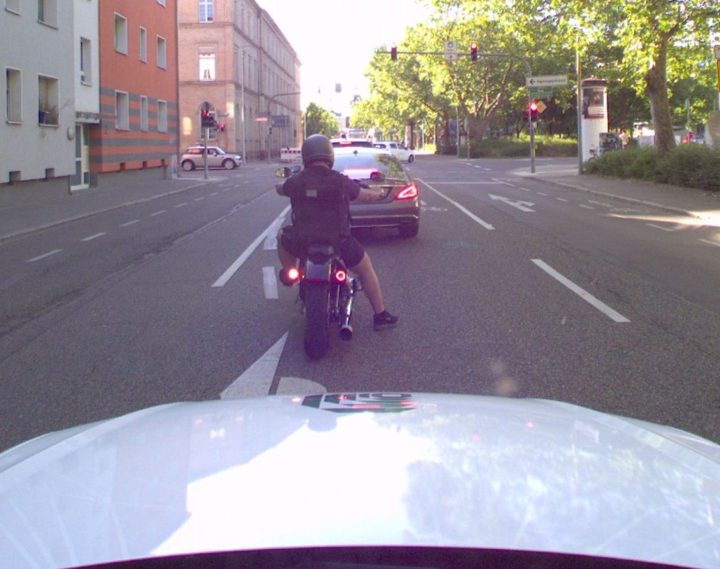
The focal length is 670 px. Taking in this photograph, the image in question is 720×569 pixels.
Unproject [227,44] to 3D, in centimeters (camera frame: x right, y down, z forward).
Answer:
(-959, -1694, 4588)

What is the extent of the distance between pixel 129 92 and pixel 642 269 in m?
21.0

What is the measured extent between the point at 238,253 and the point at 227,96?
39.9 metres

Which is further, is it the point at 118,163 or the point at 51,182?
the point at 118,163

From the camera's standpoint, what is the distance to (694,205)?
48.4ft

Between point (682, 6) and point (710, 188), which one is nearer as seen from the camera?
point (710, 188)

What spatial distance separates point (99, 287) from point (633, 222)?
31.0ft

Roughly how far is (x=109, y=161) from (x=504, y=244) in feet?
54.8

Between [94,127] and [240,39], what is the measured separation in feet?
99.9

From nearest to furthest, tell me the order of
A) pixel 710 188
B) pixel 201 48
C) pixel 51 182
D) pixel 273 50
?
pixel 710 188, pixel 51 182, pixel 201 48, pixel 273 50

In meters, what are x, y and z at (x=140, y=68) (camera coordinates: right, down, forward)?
(-8.62, -8.27, 24.97)

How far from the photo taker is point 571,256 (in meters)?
8.93

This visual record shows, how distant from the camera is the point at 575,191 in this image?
20.5 meters

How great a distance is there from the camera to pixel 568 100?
4998cm

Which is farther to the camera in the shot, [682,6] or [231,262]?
[682,6]

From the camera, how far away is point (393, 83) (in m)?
73.6

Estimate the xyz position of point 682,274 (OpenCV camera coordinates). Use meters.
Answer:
(3.63, -0.16, 7.80)

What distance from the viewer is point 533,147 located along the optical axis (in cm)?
4945

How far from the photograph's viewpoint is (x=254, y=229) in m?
12.1

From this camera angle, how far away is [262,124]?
59180 mm

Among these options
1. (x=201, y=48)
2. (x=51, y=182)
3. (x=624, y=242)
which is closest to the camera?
(x=624, y=242)

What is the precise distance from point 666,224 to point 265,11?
172 ft

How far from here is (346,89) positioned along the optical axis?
165 ft
